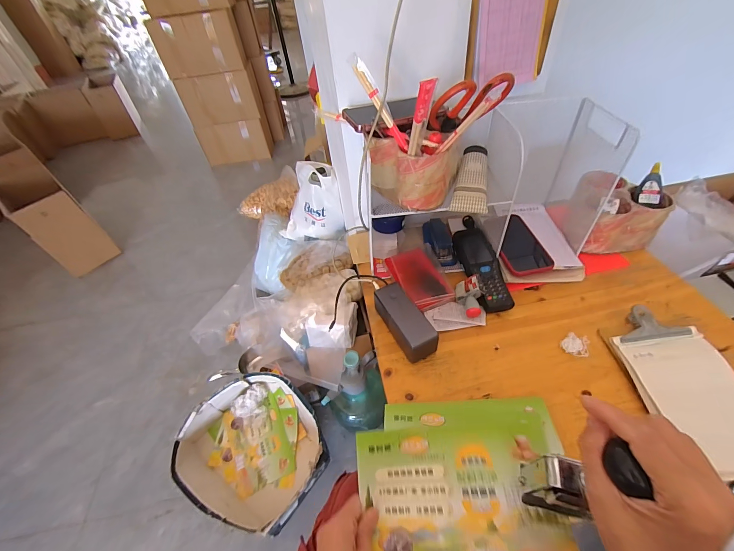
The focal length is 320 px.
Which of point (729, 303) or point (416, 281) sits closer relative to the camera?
point (416, 281)

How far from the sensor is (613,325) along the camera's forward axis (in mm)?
518

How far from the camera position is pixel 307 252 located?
1015 millimetres

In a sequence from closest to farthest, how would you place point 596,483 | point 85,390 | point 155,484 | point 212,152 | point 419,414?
point 596,483, point 419,414, point 155,484, point 85,390, point 212,152

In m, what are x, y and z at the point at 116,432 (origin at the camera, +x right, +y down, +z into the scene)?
(-0.762, 0.478, 0.972)

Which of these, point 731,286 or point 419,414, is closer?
point 419,414

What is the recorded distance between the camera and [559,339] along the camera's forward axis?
509mm

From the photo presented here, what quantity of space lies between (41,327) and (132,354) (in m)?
0.434

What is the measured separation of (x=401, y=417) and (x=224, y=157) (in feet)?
6.376

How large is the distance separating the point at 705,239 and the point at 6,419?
2292mm

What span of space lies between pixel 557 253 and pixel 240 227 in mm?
1589

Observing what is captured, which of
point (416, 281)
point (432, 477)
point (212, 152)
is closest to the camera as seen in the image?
point (432, 477)

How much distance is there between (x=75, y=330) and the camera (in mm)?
1260

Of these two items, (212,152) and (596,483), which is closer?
(596,483)

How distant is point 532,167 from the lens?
69.1 cm

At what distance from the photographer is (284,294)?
0.949 metres

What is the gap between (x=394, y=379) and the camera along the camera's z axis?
494mm

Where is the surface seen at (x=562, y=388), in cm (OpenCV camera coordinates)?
(28.4, 16.4, 46.4)

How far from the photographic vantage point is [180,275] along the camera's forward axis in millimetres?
1367

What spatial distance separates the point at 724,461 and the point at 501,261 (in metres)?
0.370

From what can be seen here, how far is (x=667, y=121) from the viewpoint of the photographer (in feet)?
3.638

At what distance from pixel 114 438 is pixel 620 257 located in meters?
1.394

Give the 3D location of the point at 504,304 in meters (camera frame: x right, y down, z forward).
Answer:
(0.235, 0.049, 0.545)
